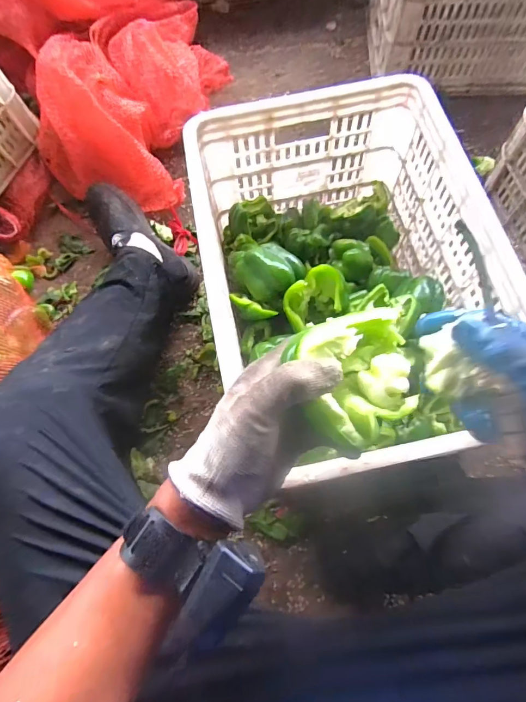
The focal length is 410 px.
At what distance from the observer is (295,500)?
2.158 feet

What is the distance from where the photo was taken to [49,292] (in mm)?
823

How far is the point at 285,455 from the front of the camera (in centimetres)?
31.1

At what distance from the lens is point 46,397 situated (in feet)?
1.373

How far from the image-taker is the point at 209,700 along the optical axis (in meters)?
0.338

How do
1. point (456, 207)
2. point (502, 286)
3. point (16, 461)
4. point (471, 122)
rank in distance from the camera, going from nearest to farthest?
point (16, 461)
point (502, 286)
point (456, 207)
point (471, 122)

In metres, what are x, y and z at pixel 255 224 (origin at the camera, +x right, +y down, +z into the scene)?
(-0.014, -0.225, 0.723)

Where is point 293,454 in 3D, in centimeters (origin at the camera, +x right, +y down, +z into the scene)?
(2.3, 7.9, 31.4)

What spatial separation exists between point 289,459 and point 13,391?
11.57 inches

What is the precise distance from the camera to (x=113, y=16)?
0.909 metres

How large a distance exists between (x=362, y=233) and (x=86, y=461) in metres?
0.557

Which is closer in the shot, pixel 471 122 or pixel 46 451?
pixel 46 451

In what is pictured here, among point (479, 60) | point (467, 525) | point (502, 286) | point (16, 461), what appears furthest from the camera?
point (479, 60)

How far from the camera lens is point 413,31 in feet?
2.813

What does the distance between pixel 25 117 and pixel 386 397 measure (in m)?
0.974

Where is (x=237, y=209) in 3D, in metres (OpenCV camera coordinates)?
(-0.045, -0.247, 0.711)

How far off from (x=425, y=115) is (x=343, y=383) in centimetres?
47.6

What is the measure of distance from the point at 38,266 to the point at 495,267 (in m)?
0.826

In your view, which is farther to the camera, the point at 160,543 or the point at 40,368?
the point at 40,368

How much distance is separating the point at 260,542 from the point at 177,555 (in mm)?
432

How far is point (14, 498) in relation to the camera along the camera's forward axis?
362 millimetres

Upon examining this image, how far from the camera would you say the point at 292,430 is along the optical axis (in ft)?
1.024

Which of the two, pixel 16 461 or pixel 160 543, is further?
pixel 16 461
